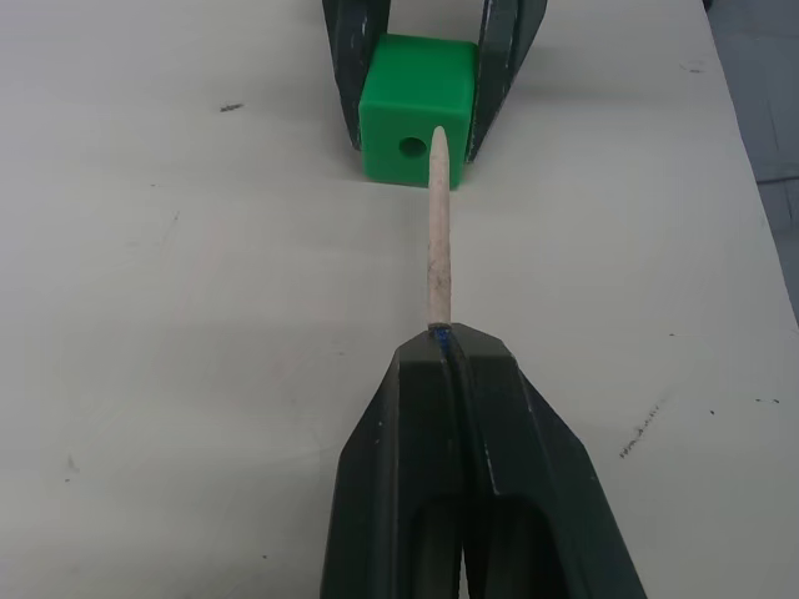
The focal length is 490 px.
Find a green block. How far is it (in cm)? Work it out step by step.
Position in the image: (420, 80)
Edge pixels: (407, 184), (423, 37)
Apparent span = √((423 - 407)² + (184 - 37)²) = 148 px
Actual span ≈ 4.2 cm
Distance = focal length · actual span / apparent span = 490 · 4.2 / 148 = 13.9 cm
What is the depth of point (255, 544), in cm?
10.4
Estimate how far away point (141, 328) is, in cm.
13.0
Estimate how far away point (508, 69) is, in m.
0.136
